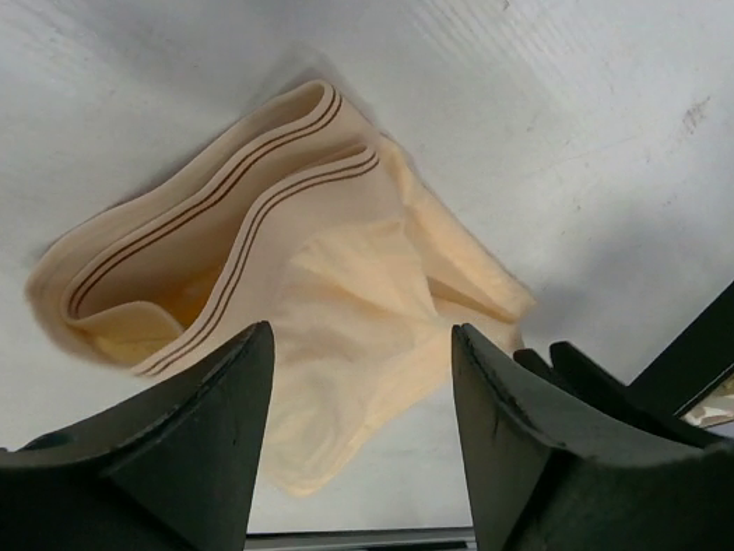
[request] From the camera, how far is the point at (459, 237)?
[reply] around 26.4 centimeters
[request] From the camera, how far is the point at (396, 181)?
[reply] around 22.1 centimeters
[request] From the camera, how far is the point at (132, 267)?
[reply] around 20.8 centimeters
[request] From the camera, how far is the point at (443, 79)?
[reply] around 19.4 centimeters
